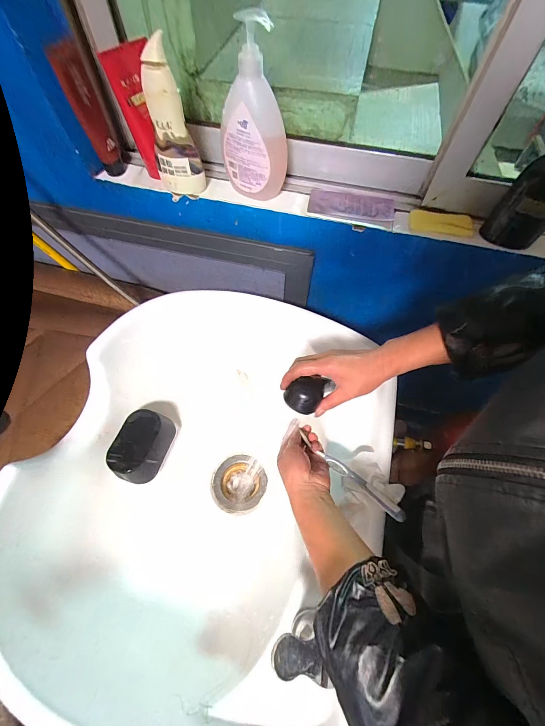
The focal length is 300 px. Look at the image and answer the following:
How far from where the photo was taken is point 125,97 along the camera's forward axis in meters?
0.439

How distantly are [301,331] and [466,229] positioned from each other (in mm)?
313

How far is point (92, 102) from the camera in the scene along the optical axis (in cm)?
46.8

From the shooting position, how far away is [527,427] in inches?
7.27

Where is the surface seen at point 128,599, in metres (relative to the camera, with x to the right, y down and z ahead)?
(-0.213, 0.350, 0.450)

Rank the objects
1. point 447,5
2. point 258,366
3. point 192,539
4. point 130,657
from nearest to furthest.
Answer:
point 130,657, point 192,539, point 258,366, point 447,5

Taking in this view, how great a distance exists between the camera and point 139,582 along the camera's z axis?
0.474 m

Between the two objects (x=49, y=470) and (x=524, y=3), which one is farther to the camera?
(x=49, y=470)

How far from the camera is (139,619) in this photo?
0.433 meters

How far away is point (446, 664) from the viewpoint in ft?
0.600

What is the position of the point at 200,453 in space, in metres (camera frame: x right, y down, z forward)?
(-0.153, 0.191, 0.643)

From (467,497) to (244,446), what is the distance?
50.0cm

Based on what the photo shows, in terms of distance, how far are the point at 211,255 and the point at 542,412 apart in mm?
553

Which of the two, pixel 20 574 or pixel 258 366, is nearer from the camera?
pixel 20 574

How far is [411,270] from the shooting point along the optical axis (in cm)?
52.9

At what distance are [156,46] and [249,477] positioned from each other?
2.224 ft

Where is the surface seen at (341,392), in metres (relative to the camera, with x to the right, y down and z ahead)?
(0.087, 0.037, 0.384)

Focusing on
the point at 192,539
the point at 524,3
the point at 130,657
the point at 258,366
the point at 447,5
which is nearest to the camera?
the point at 524,3

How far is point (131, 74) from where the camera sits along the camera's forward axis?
414 millimetres

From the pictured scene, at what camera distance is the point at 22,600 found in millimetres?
385

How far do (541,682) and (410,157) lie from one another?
0.574 m

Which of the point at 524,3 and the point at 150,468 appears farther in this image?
the point at 150,468

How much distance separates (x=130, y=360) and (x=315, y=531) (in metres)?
0.442
